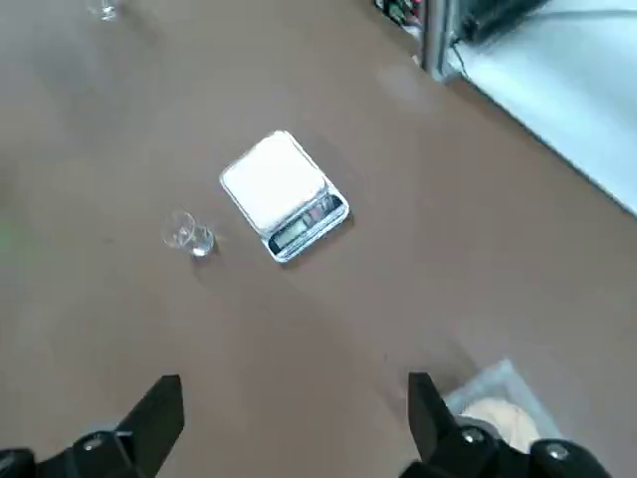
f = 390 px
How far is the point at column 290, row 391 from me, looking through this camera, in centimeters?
57.1 centimeters
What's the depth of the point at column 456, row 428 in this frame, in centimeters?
10.1 centimeters
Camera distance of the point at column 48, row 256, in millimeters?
742 millimeters
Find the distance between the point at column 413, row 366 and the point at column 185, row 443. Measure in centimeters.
36.2 centimeters
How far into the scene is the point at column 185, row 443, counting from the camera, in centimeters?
58.0 centimeters
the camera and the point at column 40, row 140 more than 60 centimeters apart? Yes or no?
Yes
